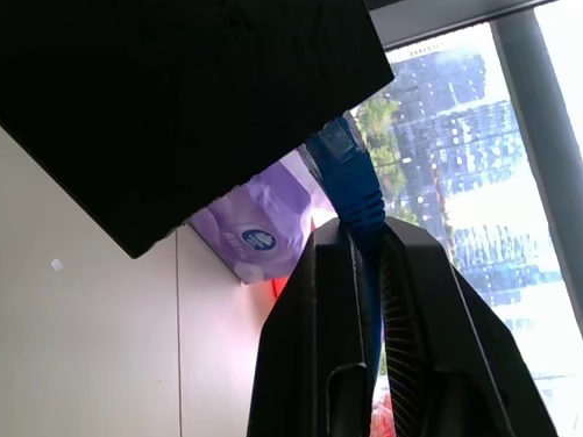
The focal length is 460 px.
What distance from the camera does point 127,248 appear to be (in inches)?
3.01

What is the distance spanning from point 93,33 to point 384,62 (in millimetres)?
46

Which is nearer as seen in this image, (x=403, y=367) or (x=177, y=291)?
(x=403, y=367)

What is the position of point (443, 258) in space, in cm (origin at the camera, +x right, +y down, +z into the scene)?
(2.5, 0.7, 7.7)

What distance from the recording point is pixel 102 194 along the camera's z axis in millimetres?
74

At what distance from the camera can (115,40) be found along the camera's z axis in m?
0.067

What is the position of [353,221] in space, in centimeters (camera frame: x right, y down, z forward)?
(1.1, 0.0, 8.4)

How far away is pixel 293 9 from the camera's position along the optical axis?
6.8 centimetres

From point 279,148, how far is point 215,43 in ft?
0.066

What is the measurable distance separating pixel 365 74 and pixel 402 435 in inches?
2.29

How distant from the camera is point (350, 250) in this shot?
0.266ft

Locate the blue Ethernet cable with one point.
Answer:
(349, 181)

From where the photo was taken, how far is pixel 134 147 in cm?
7.4

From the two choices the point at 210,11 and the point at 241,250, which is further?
the point at 241,250

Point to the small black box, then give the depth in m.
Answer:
[158, 63], 0.071 m

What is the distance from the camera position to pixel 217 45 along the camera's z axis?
0.071 metres

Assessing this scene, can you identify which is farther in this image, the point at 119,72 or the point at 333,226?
the point at 333,226

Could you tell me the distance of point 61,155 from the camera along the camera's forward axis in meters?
0.071
